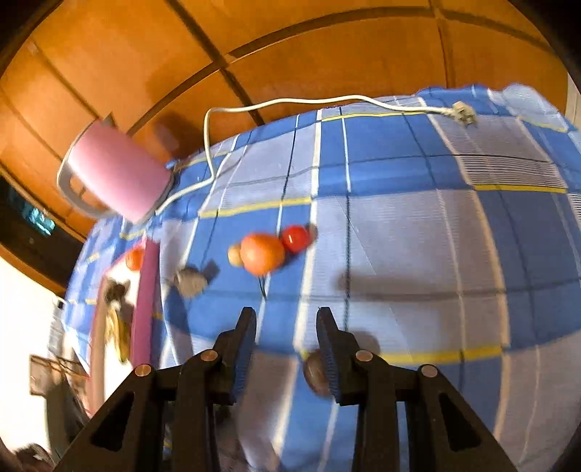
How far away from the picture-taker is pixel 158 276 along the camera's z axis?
283 millimetres

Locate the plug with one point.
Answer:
(462, 113)

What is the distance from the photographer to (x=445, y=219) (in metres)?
0.162

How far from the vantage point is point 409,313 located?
5.66 inches

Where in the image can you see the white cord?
[291,102]

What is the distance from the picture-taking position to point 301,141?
0.293m

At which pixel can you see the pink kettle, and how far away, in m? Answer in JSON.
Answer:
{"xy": [120, 174], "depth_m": 0.309}

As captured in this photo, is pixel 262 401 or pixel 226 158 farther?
pixel 226 158

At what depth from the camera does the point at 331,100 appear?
281 mm

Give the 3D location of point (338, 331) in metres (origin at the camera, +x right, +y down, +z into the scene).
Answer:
(0.023, 0.034, 0.091)

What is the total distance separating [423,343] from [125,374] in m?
0.360

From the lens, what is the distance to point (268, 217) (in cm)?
25.0

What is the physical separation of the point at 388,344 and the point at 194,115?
51.0cm

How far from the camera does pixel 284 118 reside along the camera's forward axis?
34.8 centimetres

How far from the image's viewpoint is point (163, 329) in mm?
231

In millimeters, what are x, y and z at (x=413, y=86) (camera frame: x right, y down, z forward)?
(219, -289, 256)

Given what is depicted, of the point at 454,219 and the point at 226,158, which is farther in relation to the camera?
the point at 226,158

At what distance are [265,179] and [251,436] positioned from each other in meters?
0.289

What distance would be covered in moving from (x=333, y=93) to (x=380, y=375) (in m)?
0.411

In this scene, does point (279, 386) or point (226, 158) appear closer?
point (279, 386)
